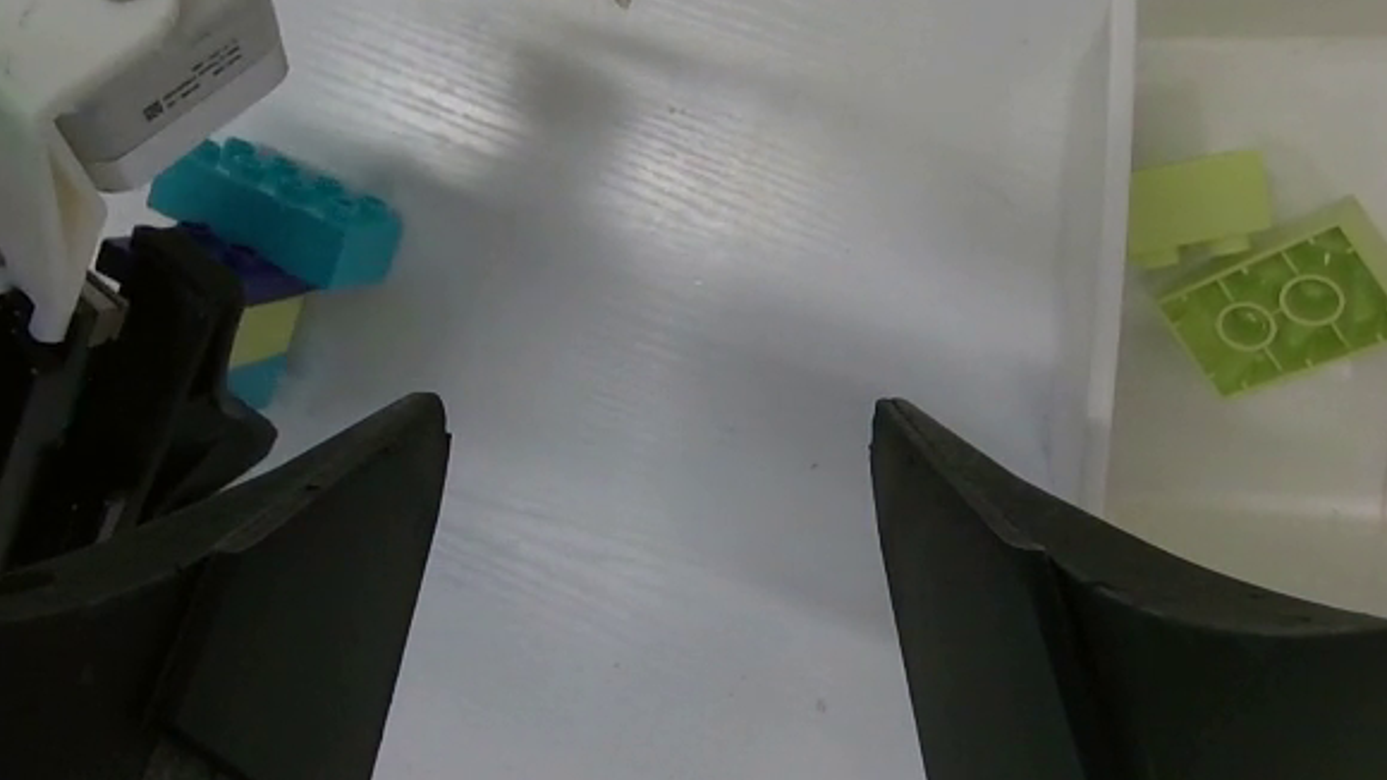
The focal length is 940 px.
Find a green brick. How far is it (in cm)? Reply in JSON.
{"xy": [1326, 290], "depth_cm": 22.1}
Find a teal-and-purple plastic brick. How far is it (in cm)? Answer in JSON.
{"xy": [321, 230], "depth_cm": 26.3}
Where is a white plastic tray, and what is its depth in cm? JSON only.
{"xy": [1273, 27], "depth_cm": 23.2}
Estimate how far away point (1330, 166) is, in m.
0.241
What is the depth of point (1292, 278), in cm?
22.2
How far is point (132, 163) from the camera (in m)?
0.152
